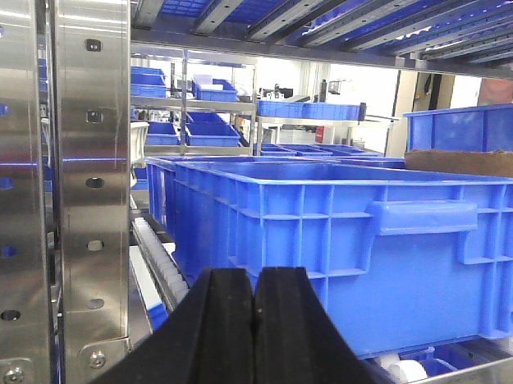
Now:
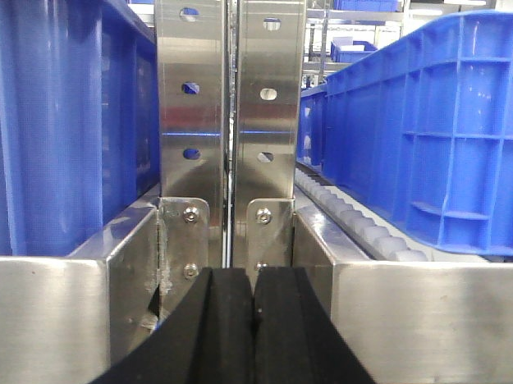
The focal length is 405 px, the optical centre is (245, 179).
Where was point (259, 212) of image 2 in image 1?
[93, 356]
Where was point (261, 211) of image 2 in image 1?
[94, 355]
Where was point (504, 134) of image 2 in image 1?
hidden
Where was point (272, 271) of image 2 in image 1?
on the gripper
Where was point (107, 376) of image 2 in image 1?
on the gripper
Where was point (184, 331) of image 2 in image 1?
on the gripper
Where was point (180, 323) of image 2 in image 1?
on the gripper
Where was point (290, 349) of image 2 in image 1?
on the gripper
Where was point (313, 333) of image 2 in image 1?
on the gripper
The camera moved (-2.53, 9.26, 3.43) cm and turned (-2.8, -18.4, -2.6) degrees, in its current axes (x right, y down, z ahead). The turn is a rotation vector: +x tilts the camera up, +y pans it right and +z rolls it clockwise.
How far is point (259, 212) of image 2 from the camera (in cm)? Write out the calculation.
In image 1: (93, 356)
Lens distortion: small
Without the rotation = (93, 356) rotated by (2.8, 18.4, 2.6) degrees = (224, 319)
Shift in y = 319 − 212 = 107 px
Pixels from centre = 319 − 179 = 140 px
Depth = (focal length × move down − pixels from centre × move ahead) ÷ shift = (405 × 9.26 − 140 × 3.43) ÷ 107 = (3750.3 − 480.2) ÷ 107 = 3270.1 ÷ 107 = 30.6 cm
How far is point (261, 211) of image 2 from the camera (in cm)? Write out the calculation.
In image 1: (94, 355)
Lens distortion: small
Without the rotation = (94, 355) rotated by (2.8, 18.4, 2.6) degrees = (225, 318)
Shift in y = 318 − 211 = 107 px
Pixels from centre = 318 − 179 = 139 px
Depth = (focal length × move down − pixels from centre × move ahead) ÷ shift = (405 × 9.26 − 139 × 3.43) ÷ 107 = (3750.3 − 476.77) ÷ 107 = 3273.53 ÷ 107 = 30.6 cm
